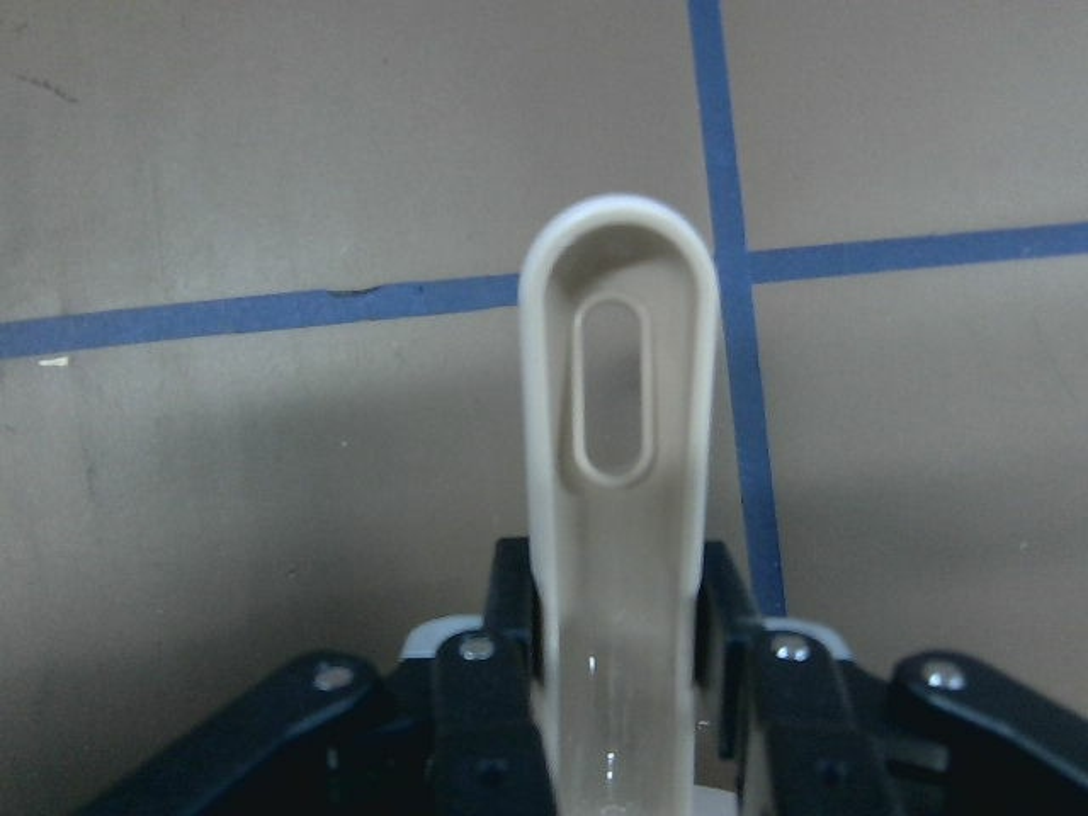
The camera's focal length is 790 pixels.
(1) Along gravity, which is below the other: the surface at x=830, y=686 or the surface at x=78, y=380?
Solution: The surface at x=78, y=380.
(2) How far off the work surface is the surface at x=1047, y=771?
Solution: Roughly 14.3 cm.
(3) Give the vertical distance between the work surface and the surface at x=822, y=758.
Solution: Roughly 14.8 cm.
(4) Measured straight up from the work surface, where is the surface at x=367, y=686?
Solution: Roughly 12.8 cm.
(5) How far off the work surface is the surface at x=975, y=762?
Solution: Roughly 13.5 cm.
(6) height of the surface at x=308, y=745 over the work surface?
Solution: Roughly 13.4 cm.
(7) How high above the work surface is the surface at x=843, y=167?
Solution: Roughly 0.0 cm.
